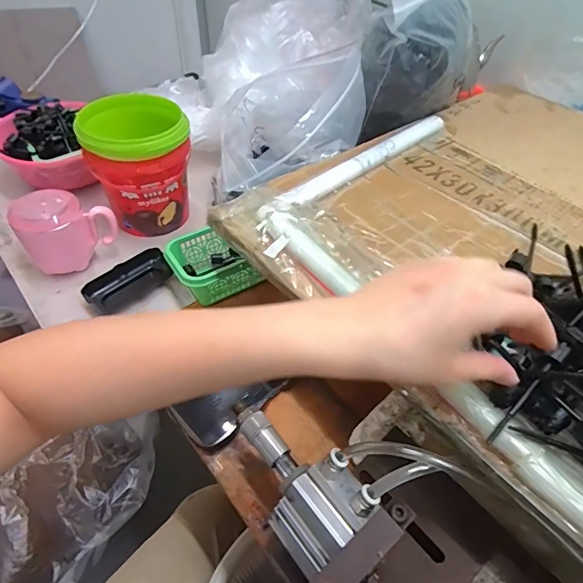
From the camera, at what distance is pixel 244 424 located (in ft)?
1.109

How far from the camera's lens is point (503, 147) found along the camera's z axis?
55.0cm

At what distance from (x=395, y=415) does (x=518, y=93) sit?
602mm

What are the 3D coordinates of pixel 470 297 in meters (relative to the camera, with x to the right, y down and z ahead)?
(0.092, 0.003, 0.210)

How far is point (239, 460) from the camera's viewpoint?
38.6 cm

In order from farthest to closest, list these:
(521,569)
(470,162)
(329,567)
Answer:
(470,162) > (521,569) > (329,567)

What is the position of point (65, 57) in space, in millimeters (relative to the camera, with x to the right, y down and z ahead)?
(-622, -644, 1125)

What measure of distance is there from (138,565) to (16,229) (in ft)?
1.412

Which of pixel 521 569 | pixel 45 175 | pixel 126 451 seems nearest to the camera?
pixel 521 569

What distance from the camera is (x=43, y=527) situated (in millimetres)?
604

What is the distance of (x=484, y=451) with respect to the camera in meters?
0.262

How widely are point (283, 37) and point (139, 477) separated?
0.720 metres

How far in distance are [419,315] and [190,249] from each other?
0.382 m

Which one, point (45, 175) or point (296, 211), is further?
point (45, 175)

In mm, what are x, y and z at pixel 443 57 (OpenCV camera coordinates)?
(197, -303, 528)

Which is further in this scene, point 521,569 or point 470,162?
point 470,162

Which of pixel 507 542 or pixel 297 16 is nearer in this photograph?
pixel 507 542

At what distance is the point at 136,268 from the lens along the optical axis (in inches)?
21.01

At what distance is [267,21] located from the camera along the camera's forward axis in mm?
606

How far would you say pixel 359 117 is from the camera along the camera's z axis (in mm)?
562

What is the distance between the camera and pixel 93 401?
231 mm

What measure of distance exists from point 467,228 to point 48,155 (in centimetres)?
58.3

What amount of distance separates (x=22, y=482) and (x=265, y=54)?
2.448 feet
